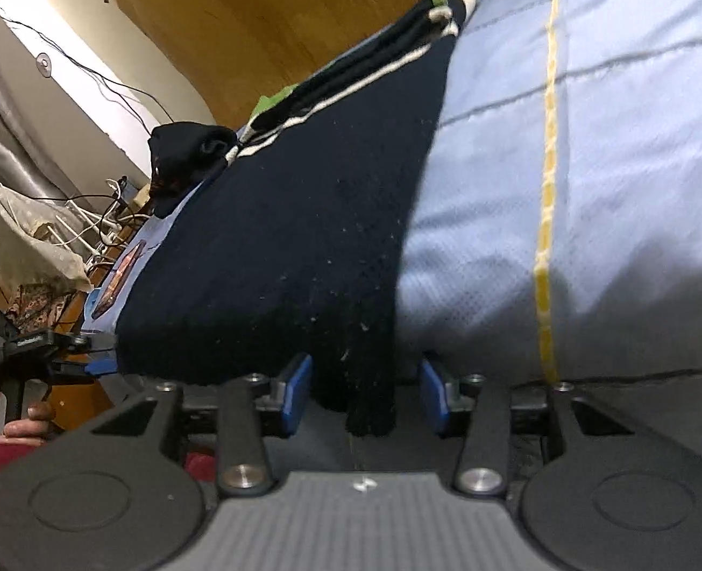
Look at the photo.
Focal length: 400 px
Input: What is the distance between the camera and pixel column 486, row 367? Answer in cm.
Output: Approx. 13.0 cm
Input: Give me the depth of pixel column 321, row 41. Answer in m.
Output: Approx. 0.540 m
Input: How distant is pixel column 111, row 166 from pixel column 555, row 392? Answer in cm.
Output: Approx. 117.6 cm
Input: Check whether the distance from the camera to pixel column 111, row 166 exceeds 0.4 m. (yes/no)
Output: Yes
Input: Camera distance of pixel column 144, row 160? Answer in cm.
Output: Approx. 88.0 cm
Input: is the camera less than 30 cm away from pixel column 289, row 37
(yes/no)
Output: No
